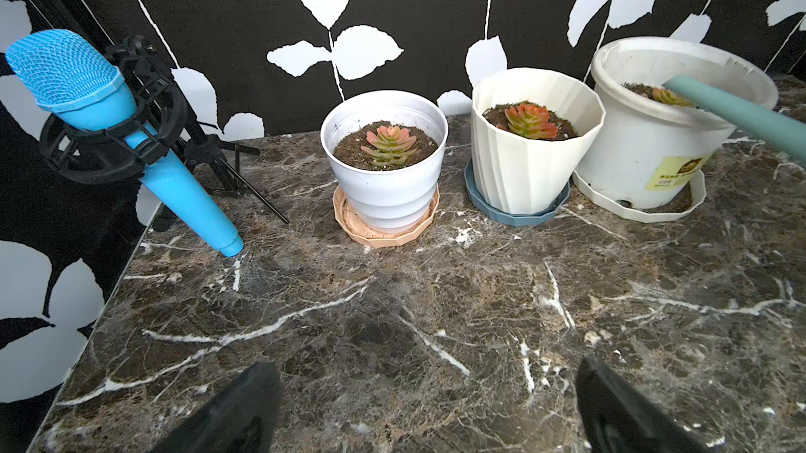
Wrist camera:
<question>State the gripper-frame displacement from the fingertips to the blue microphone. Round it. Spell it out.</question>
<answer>twenty-three centimetres to the left; six centimetres up; fifteen centimetres forward</answer>
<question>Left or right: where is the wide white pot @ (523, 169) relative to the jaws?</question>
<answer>right</answer>
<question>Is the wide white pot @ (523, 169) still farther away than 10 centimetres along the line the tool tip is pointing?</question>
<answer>yep</answer>
